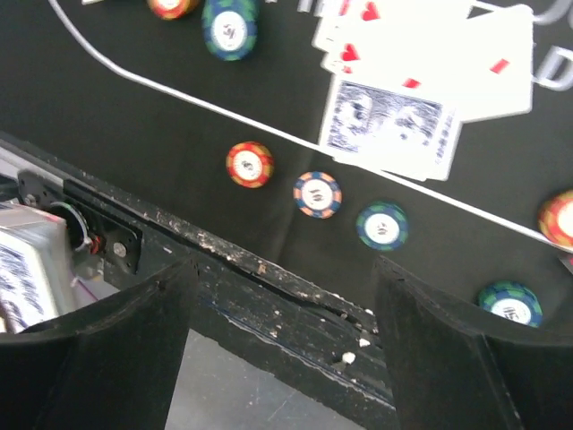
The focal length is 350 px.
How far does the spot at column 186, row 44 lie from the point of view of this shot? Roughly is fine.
It's roughly 30 cm from the lens.
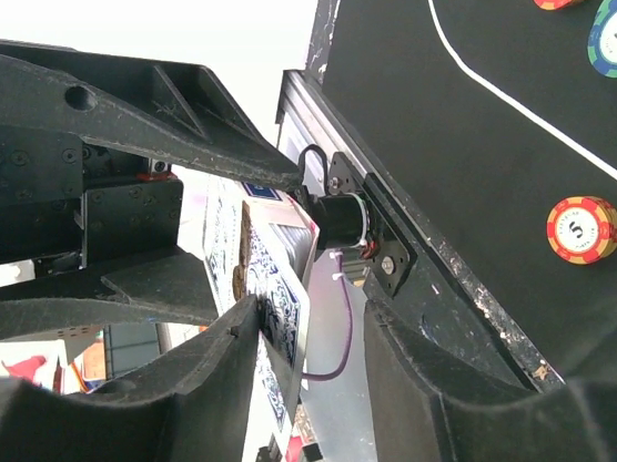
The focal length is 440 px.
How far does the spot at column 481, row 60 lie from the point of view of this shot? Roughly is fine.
It's roughly 33 cm from the lens.
